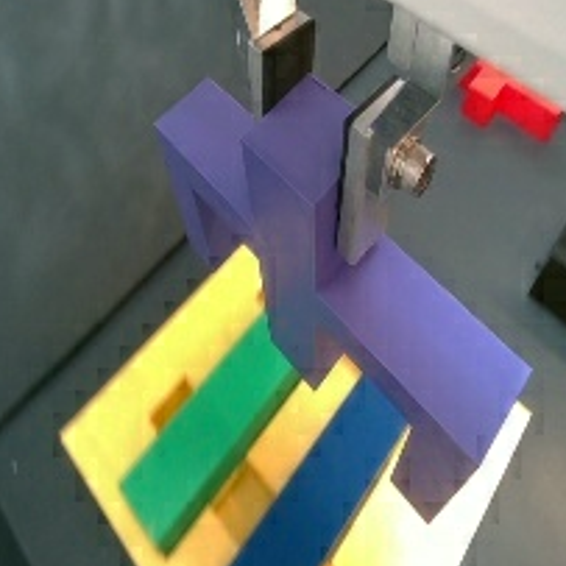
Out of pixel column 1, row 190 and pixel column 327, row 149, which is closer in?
Pixel column 327, row 149.
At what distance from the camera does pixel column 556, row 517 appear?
12.6 in.
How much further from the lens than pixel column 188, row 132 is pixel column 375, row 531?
3.1 in.
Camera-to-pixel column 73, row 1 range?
14.4 in.
